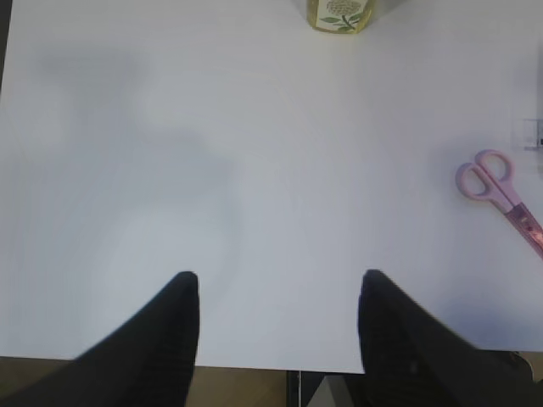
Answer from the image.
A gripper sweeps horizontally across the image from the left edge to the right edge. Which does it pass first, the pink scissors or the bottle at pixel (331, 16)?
The bottle
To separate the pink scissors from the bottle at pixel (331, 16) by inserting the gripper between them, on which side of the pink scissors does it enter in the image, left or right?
Left
